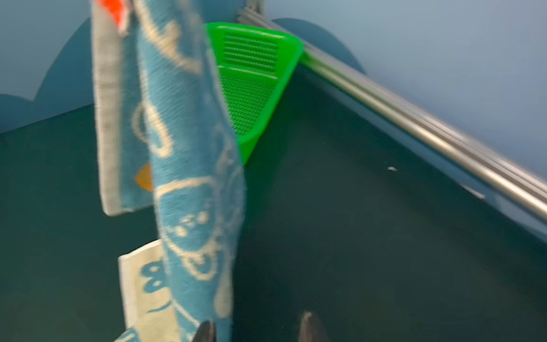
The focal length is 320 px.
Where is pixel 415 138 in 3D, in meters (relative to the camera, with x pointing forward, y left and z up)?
(0.573, -0.242, 0.055)

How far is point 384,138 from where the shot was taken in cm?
63.7

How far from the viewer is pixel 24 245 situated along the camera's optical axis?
1.416ft

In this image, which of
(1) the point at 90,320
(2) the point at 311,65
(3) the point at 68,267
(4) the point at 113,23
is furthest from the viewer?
(2) the point at 311,65

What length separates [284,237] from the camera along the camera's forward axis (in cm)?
47.2

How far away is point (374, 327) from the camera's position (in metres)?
0.397

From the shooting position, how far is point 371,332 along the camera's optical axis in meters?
0.392

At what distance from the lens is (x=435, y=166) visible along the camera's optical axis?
58.4cm

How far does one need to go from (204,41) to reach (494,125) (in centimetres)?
50.8

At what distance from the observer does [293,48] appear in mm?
663

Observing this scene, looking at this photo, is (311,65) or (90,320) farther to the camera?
(311,65)

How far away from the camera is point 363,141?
2.063 feet

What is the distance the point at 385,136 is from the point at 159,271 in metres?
0.471

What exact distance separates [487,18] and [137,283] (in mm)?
578

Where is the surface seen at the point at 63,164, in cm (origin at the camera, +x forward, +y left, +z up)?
(54.2, 37.9, 1.2)

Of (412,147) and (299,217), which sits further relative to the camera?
(412,147)

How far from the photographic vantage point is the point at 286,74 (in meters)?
0.595

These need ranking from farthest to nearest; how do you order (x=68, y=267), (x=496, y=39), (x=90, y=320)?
(x=496, y=39) → (x=68, y=267) → (x=90, y=320)

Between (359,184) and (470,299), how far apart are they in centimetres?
20.5

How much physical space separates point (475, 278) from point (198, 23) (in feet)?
1.534

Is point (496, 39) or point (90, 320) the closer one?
point (90, 320)

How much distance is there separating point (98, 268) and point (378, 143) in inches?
20.23

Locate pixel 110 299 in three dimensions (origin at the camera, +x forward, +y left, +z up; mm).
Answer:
(391, 207, -150)
